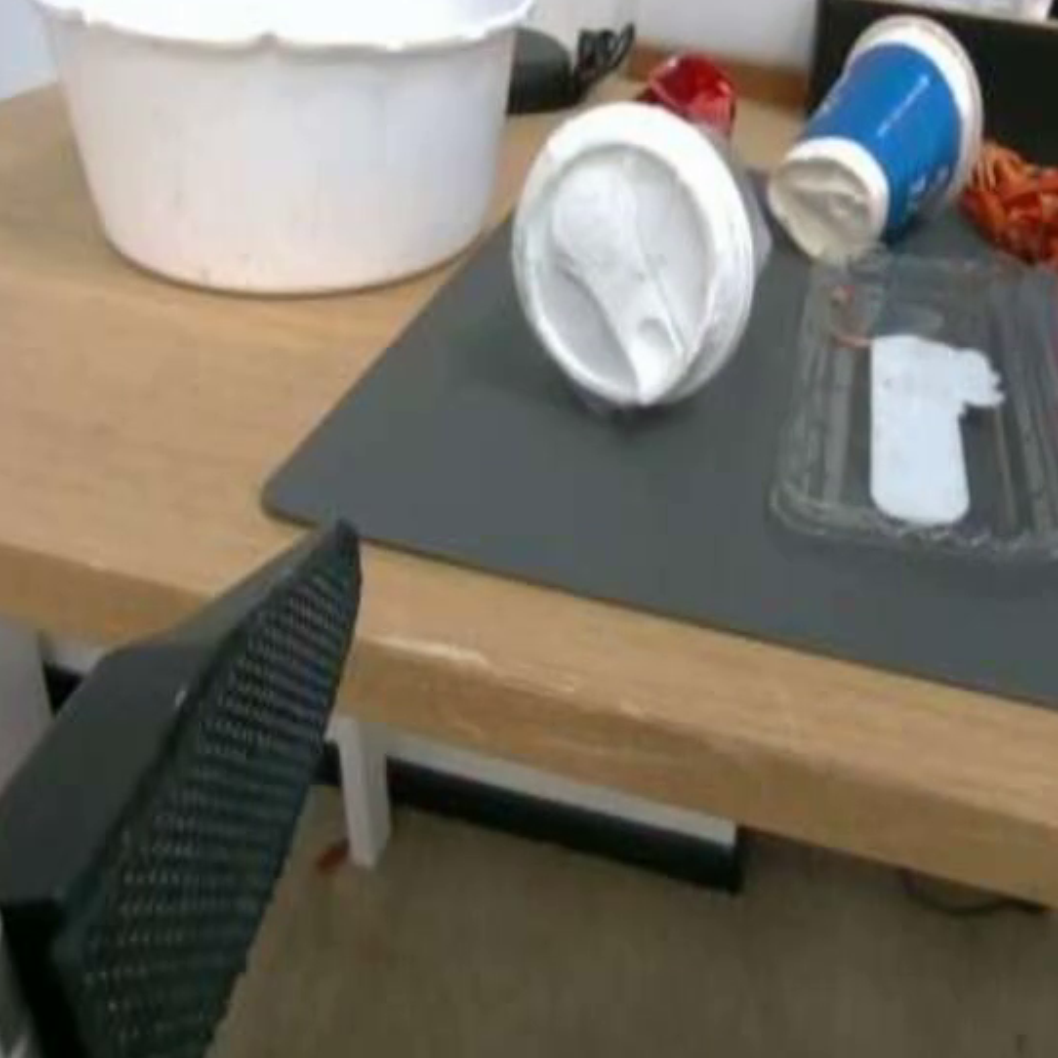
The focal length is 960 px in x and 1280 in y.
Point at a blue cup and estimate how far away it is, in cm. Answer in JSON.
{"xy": [885, 133], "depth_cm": 49.9}
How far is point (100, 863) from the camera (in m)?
0.068
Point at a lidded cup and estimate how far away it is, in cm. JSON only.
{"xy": [631, 248], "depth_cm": 34.4}
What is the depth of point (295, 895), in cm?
112.6
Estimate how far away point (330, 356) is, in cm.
39.2
